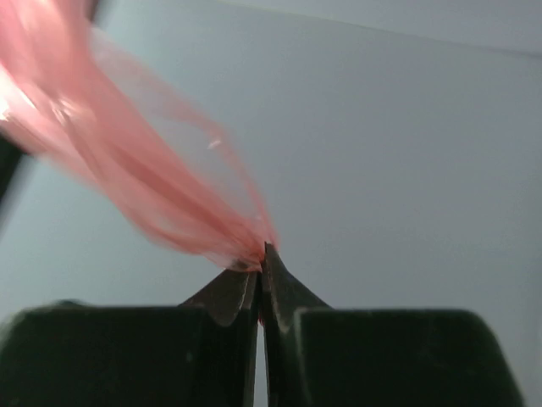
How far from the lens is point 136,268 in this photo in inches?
24.16

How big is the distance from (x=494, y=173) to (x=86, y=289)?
2.538 ft

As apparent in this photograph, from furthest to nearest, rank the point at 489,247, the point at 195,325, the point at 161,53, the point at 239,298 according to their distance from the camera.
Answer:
1. the point at 161,53
2. the point at 489,247
3. the point at 239,298
4. the point at 195,325

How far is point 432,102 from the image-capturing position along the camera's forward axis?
0.632 m

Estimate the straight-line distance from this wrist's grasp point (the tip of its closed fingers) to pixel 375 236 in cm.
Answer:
47.5

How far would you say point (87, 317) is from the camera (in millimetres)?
33

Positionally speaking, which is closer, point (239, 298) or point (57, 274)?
point (239, 298)

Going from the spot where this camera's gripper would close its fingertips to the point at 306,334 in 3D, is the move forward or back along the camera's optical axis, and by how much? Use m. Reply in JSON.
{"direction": "back", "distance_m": 0.116}

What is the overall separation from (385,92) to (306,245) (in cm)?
33.8

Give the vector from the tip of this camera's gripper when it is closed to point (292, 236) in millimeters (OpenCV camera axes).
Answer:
(52, 35, 447)

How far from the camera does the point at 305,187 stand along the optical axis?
24.24 inches

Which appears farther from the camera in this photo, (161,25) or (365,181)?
(161,25)

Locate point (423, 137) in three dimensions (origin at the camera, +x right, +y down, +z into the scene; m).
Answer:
(0.298, -0.128, 0.617)

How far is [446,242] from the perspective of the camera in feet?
1.861

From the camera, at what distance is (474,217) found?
574 mm

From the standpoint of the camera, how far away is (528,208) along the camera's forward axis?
0.552m

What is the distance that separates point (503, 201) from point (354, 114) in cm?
30.5

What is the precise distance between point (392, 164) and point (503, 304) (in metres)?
0.292

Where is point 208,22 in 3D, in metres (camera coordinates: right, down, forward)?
(-0.122, -0.402, 0.721)

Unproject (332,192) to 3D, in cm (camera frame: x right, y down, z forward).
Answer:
(12.5, -2.7, 60.9)

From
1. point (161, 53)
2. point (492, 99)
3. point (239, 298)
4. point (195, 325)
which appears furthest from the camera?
point (161, 53)

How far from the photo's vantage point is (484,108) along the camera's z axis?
620mm

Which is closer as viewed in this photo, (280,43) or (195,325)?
(195,325)

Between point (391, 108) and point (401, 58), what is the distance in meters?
0.112

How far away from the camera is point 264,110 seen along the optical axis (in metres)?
0.660

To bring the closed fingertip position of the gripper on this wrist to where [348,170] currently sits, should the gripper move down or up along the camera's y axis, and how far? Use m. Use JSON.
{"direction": "up", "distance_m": 0.084}

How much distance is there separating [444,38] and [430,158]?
10.45 inches
